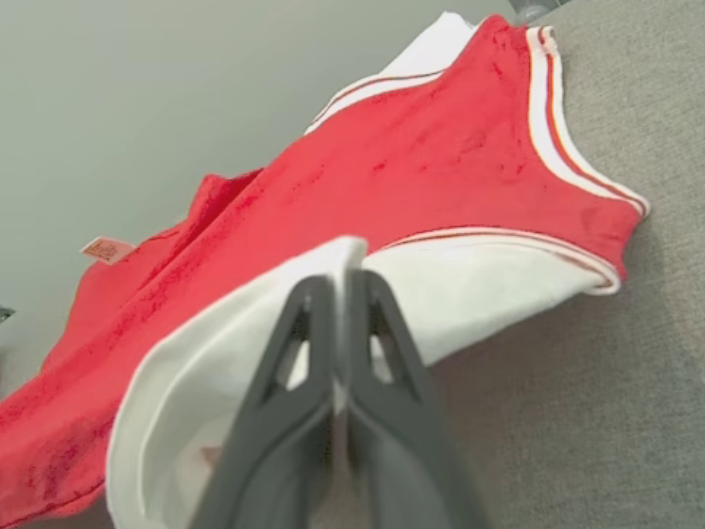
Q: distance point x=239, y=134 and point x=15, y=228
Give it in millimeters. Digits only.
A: 427
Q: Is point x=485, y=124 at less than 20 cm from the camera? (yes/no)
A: No.
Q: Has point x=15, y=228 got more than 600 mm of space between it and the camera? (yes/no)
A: Yes.
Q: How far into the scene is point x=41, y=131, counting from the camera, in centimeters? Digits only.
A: 91.6
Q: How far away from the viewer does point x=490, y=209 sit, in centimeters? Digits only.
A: 29.9
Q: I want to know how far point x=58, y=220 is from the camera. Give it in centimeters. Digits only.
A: 102.8
